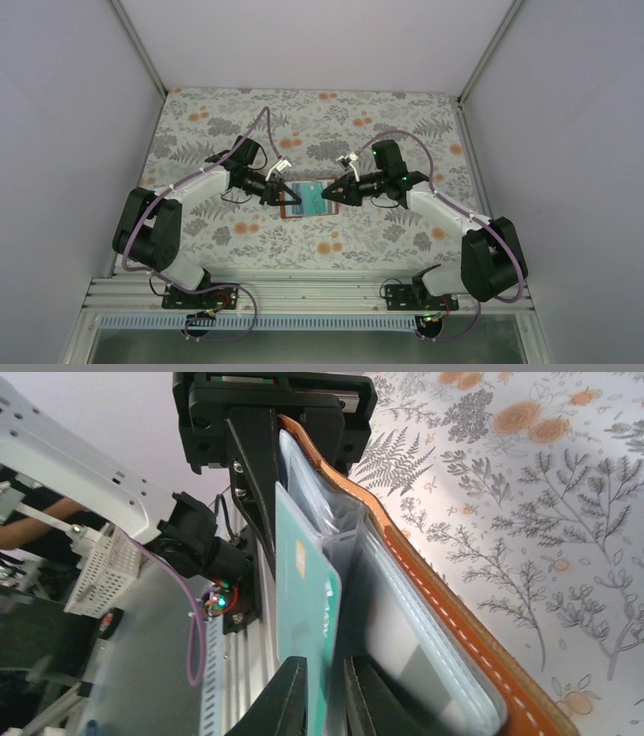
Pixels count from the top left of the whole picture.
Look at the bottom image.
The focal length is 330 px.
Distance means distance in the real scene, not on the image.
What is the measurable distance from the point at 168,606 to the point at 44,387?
43.0 cm

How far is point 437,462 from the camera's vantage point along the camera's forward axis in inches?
14.42

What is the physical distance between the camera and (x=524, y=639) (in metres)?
0.23

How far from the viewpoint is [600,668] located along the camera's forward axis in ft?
0.63

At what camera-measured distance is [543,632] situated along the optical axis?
22.0cm

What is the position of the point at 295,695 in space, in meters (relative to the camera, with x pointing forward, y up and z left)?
(0.072, -0.031, 0.006)

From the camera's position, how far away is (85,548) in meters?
1.24

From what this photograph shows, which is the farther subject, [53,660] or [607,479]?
[53,660]

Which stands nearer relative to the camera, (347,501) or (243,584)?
(347,501)

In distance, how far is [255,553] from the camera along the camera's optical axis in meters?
0.51

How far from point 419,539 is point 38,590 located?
3.91 m

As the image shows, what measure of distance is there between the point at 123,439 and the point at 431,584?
0.73m

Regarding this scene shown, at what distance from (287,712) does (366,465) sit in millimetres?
421

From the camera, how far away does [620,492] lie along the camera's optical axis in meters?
0.23

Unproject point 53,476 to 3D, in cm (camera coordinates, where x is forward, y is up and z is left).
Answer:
(32.9, 8.2, 27.5)

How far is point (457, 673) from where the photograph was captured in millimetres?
61

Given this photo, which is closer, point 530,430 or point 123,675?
point 530,430
